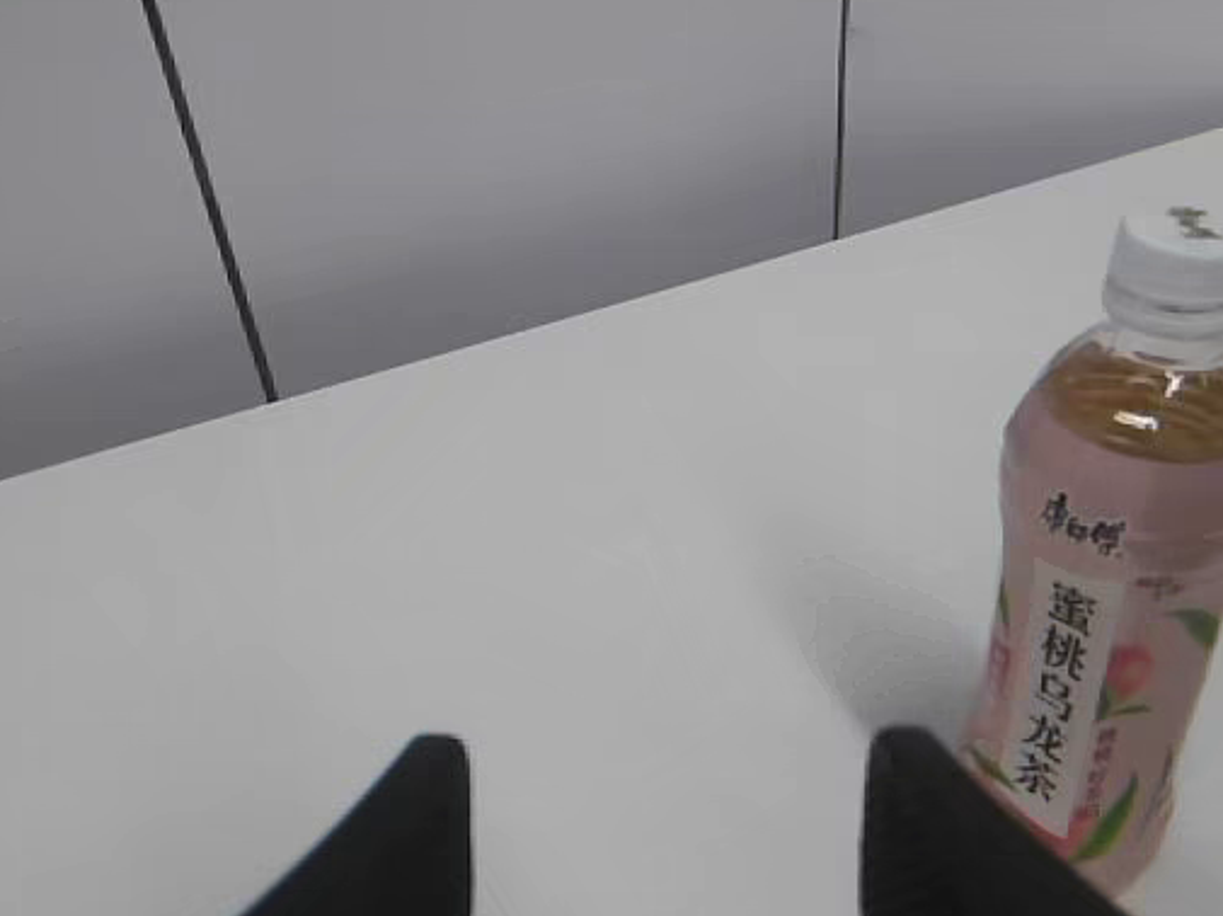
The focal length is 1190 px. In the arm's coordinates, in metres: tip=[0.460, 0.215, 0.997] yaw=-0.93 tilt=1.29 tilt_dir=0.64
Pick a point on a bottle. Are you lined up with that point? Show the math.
Bottle: pixel (1115, 628)
Going straight down, the gripper lands: below the image
Gap right in the image: about 0.114 m
Gap up in the image: about 0.141 m
Image right, in the arm's axes = (cos(yaw), sin(yaw)) = (cos(-0.93), sin(-0.93)) = (0.598, -0.802)
Image up, in the arm's axes = (-sin(yaw), cos(yaw)) = (0.802, 0.598)
Move = gap right * image right + gap up * image up = 0.114 * (0.598, -0.802) + 0.141 * (0.802, 0.598) = (0.181, -0.007) m
Goal = tip + move = (0.460, 0.215) + (0.181, -0.007) = (0.641, 0.208) m
Distance to move = sqrt(0.181^2 + (-0.007)^2) = 0.181 m
Lined up (within 0.02 m)? 0.181 >= 0.02, so no
